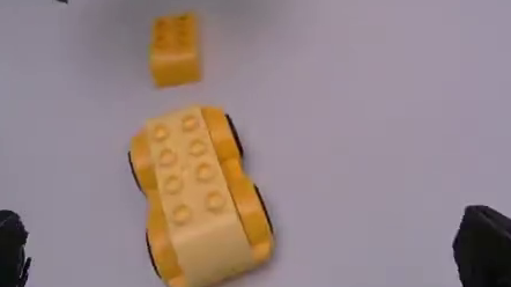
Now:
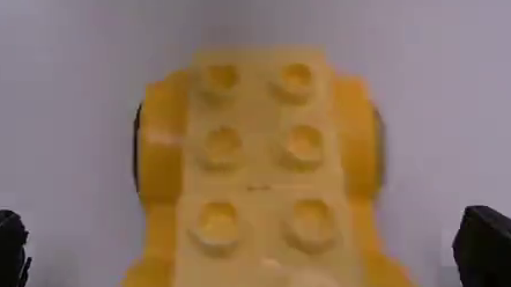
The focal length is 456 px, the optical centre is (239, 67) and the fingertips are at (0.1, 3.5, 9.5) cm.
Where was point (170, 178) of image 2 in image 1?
[151, 177]
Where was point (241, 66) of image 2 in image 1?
[166, 122]
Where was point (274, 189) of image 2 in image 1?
[190, 164]
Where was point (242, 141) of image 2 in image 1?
[174, 152]
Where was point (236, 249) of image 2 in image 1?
[181, 189]
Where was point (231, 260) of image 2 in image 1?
[180, 193]
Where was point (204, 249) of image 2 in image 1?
[170, 193]
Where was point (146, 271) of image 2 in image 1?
[154, 215]
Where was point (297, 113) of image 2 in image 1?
[192, 134]
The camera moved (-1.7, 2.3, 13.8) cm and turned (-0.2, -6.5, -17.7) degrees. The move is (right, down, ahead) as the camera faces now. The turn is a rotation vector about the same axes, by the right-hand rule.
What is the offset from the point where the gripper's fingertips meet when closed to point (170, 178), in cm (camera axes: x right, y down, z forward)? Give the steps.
Match in image 1: (151, 177)
Lens distortion: small, but the shift is too small to rely on once the turn is undone
Depth ≈ 9.8 cm
Right of the camera = (x − centre x) × depth / focal length = (170 − 239) × 9.8 / 456 = -1.5 cm
Down from the camera = (y − centre y) × depth / focal length = (178 − 67) × 9.8 / 456 = 2.4 cm
From the fingertips = (right, down, depth) − fingertips = (-1.5, 2.4, 9.8) − (0.1, 3.5, 9.5) = (-1.6, -1.1, 0.3) cm
Between the fingers? maybe
